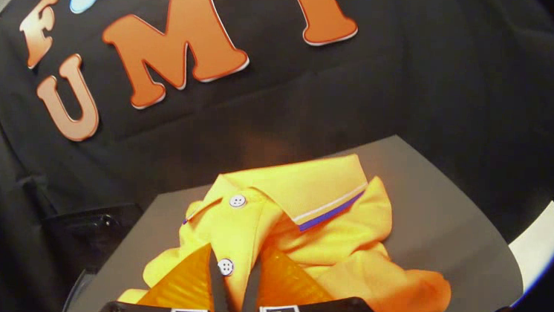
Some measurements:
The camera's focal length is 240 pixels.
**Question:** Find the distance between the spot at x=405, y=120 and the camera. (in meters)
**Answer:** 0.519 meters.

**Question:** Find the distance between the spot at x=70, y=41 and the camera. (in meters)
**Answer:** 0.356 meters.

**Question:** Find the distance between the spot at x=315, y=59 and the camera. (in meters)
**Answer:** 0.430 meters.

**Question:** Find the distance between the spot at x=90, y=112 and the camera. (in meters)
**Answer:** 0.465 meters.

**Question:** Find the distance between the spot at x=265, y=132 and the camera. (in meters)
**Answer:** 0.520 meters.

